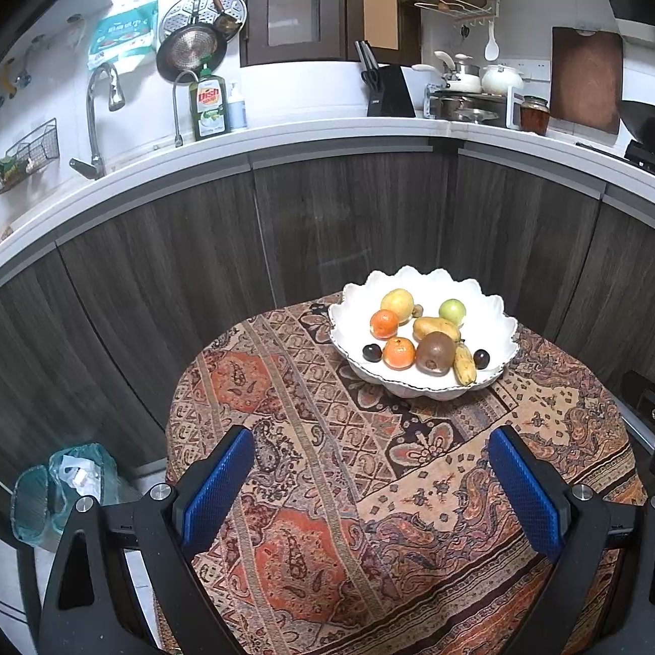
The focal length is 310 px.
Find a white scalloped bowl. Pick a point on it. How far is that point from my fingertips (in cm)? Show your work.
Where the fingertips would meet: pixel (370, 422), depth ≈ 13.1 cm
White scalloped bowl: pixel (500, 312), depth ≈ 47.0 cm
Forward = object depth − fingertip depth = 47.0 − 13.1 = 33.9 cm
Right of the fingertips ≈ 20.9 cm
Down from the fingertips ≈ -8.1 cm
Straight-line distance = √(forward² + right² + down²) = √(33.9² + 20.9² + (-8.1)²) = 40.6 cm
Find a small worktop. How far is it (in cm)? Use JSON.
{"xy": [323, 504], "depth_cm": 30.1}
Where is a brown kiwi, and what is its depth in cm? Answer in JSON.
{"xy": [435, 353], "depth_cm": 41.4}
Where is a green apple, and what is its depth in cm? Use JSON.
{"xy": [451, 312], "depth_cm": 49.6}
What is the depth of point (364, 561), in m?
0.25
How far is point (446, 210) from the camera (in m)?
0.70
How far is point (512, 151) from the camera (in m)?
0.47
